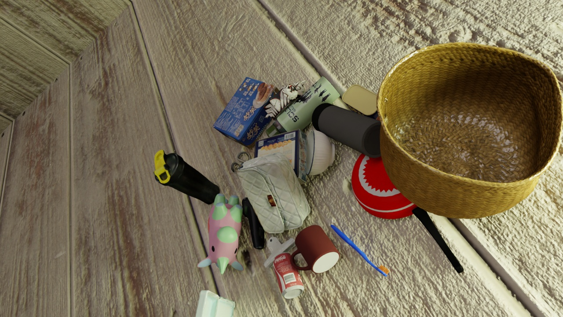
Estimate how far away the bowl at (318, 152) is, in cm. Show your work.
Edges: (315, 129), (314, 175)
Physical size parallel to the image plane ≈ 11.7 cm
Size in the image = sqrt((315 - 314)^2 + (175 - 129)^2) = 46 px
Focal length ≈ 400 px
Depth = focal length * physical size / size in the image = 400 * 11.7 / 46 = 101.7 cm
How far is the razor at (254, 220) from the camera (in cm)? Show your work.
Edges: (245, 197), (262, 249)
Physical size parallel to the image plane ≈ 14.7 cm
Size in the image = sqrt((262 - 245)^2 + (249 - 197)^2) = 55 px
Depth = focal length * physical size / size in the image = 400 * 14.7 / 55 = 106.9 cm
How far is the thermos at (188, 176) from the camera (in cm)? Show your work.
Edges: (154, 159), (214, 199)
Physical size parallel to the image plane ≈ 21.4 cm
Size in the image = sqrt((214 - 154)^2 + (199 - 159)^2) = 72 px
Depth = focal length * physical size / size in the image = 400 * 21.4 / 72 = 118.9 cm
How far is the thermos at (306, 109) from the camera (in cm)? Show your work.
Edges: (268, 136), (329, 82)
Physical size parallel to the image plane ≈ 23.4 cm
Size in the image = sqrt((329 - 268)^2 + (136 - 82)^2) = 81 px
Depth = focal length * physical size / size in the image = 400 * 23.4 / 81 = 115.6 cm
